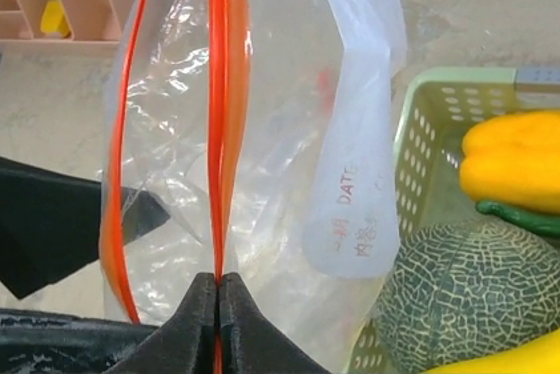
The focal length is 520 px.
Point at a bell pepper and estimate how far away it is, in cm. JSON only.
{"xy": [531, 160], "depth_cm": 32.3}
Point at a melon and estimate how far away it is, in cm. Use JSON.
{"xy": [472, 288], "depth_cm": 28.1}
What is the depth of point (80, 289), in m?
0.605
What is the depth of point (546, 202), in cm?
32.3
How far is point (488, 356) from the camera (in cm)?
26.5
